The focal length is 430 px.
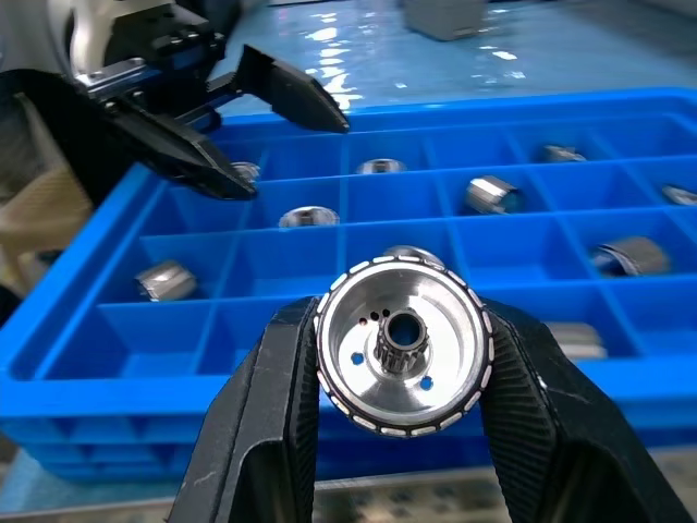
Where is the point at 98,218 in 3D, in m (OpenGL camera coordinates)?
(-0.125, 0.025, -0.216)

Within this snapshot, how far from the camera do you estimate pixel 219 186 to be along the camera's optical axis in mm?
172

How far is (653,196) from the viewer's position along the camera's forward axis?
0.747 feet

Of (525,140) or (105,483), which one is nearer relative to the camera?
(105,483)

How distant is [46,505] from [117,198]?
145 millimetres

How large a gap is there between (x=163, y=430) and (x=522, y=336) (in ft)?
0.38

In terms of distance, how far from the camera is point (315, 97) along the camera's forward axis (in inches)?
8.29

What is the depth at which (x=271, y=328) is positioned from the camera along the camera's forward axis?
0.08m

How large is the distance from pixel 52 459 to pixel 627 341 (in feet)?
0.70

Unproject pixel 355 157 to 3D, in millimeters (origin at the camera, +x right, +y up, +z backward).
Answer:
(9, 75, -291)

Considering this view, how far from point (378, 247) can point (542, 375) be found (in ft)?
0.52

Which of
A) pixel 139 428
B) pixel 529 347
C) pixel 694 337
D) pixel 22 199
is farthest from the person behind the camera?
pixel 22 199

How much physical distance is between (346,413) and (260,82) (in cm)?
19.8

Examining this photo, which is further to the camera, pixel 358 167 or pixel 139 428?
pixel 358 167

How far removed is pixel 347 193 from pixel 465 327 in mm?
184

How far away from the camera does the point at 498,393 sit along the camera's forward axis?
0.258 ft

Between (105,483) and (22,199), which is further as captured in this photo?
(22,199)

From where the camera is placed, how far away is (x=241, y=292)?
21.2cm

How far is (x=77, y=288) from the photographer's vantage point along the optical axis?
0.18m

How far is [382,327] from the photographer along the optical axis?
0.262ft

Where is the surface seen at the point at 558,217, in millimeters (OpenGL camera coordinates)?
(108, 25, -212)

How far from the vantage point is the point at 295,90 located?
0.21 meters

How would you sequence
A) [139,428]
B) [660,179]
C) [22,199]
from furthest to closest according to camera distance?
[22,199], [660,179], [139,428]
